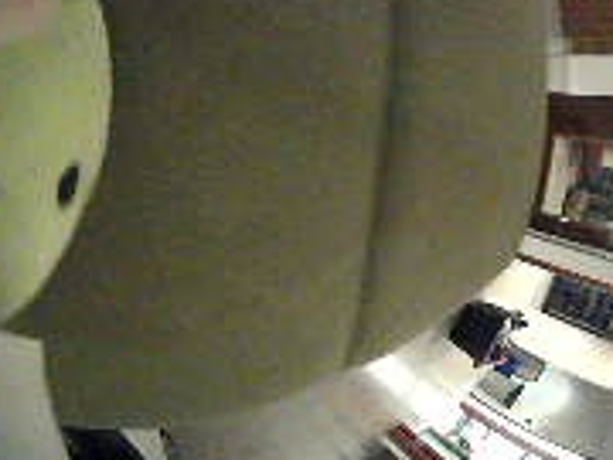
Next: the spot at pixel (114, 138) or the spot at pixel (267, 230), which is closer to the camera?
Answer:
the spot at pixel (114, 138)
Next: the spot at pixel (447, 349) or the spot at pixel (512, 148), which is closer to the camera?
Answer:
the spot at pixel (512, 148)
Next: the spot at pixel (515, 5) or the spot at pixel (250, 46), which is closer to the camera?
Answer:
the spot at pixel (250, 46)
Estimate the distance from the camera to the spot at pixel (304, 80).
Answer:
5.5 inches
